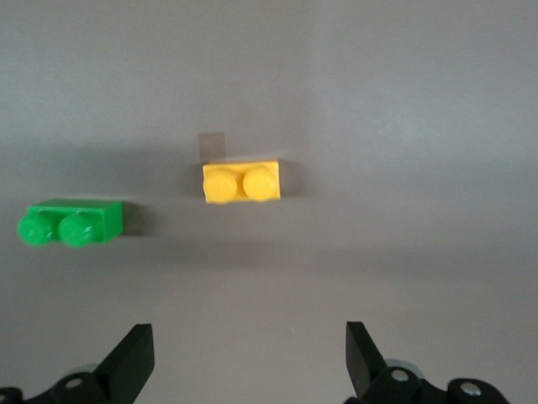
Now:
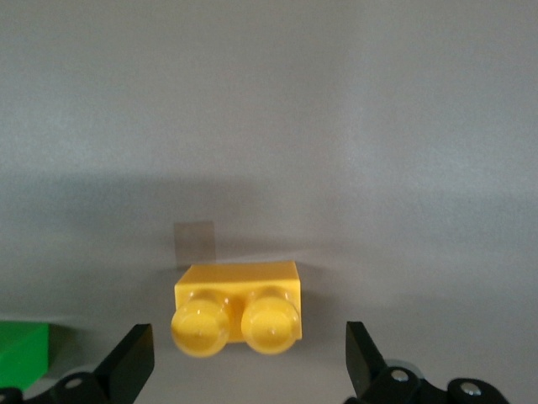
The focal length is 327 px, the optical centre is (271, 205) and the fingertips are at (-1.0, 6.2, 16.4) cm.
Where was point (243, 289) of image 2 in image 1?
[244, 168]
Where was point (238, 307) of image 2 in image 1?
[241, 178]
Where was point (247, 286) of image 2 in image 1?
[246, 166]
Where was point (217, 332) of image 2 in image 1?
[229, 185]
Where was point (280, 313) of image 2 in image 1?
[266, 177]
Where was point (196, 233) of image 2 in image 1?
[212, 141]
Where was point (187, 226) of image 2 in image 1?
[206, 136]
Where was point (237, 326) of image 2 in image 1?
[241, 187]
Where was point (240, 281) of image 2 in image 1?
[242, 164]
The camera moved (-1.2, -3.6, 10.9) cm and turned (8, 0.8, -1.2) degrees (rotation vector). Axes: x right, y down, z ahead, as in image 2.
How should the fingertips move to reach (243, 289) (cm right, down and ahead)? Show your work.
In image 1: (244, 168)
Lens distortion: small
With the camera's turn undone = (244, 168) rotated by (-8, -0.8, 1.2) degrees = (240, 213)
Disparity in y = 213 - 289 = -76 px
Pixels from centre = 213 - 205 = 8 px
Depth = (focal length × move down - pixels from centre × move ahead) / disparity = (327 × (-3.6) - 8 × 10.9) / (-76) = (-1177.2 - 87.2) / (-76) = -1264.4 / (-76) = 16.6 cm
Right of the camera = (x - centre x) × depth / focal length = (243 - 271) × 16.6 / 327 = -1.4 cm
Down from the camera = (y - centre y) × depth / focal length = (289 - 205) × 16.6 / 327 = 4.3 cm
Offset = (right, down, depth) - fingertips = (-1.4, 4.3, 16.6) - (-1.0, 6.2, 16.4) = (-0.4, -1.9, 0.2) cm
Between the fingers? no
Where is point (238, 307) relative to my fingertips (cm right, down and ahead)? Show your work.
In image 1: (241, 178)
Lens distortion: small
With the camera's turn undone = (241, 178) rotated by (-8, -0.8, 1.2) degrees = (237, 223)
Disparity in y = 223 - 307 = -84 px
Pixels from centre = 223 - 205 = 18 px
Depth = (focal length × move down - pixels from centre × move ahead) / disparity = (327 × (-3.6) - 18 × 10.9) / (-84) = (-1177.2 - 196.2) / (-84) = -1373.4 / (-84) = 16.4 cm
Right of the camera = (x - centre x) × depth / focal length = (238 - 271) × 16.4 / 327 = -1.7 cm
Down from the camera = (y - centre y) × depth / focal length = (307 - 205) × 16.4 / 327 = 5.1 cm
Offset = (right, down, depth) - fingertips = (-1.7, 5.1, 16.4) - (-1.0, 6.2, 16.4) = (-0.7, -1.1, 0.0) cm
Between the fingers? maybe
